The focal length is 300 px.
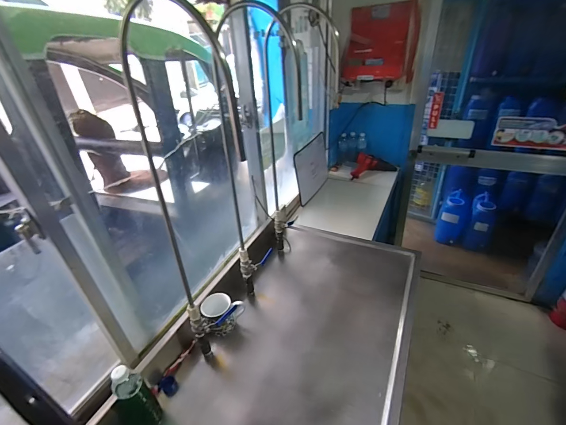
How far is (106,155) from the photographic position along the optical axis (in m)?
2.046

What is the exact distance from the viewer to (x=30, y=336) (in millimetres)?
612

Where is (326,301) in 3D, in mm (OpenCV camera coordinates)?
(148, 299, 1000)

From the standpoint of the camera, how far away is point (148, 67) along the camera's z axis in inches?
59.98

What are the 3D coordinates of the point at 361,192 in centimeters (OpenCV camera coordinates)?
(45.3, -11.6, 171.1)

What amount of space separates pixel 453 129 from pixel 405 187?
16.22 inches

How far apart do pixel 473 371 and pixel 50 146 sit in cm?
207.8

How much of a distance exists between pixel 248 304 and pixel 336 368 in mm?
362

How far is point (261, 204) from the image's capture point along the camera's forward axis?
1.241 meters

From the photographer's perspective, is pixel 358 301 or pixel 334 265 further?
pixel 334 265

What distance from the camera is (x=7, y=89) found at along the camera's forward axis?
49.5 cm

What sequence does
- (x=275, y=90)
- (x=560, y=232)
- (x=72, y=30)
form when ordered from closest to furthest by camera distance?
(x=275, y=90) < (x=72, y=30) < (x=560, y=232)

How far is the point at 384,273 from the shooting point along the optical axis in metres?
1.069

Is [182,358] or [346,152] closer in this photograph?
[182,358]

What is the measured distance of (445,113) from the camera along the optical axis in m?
2.221

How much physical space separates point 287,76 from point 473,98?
170.4 cm

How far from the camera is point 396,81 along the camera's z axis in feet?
5.223

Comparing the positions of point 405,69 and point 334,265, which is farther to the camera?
point 405,69

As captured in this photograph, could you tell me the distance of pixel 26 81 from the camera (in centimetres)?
51.9

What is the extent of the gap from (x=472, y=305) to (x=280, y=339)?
1.475m

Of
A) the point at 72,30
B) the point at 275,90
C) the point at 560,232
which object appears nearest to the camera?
the point at 275,90

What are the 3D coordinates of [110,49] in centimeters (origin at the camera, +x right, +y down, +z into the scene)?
(-121.7, -114.8, 209.7)

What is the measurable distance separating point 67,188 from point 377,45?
5.092ft
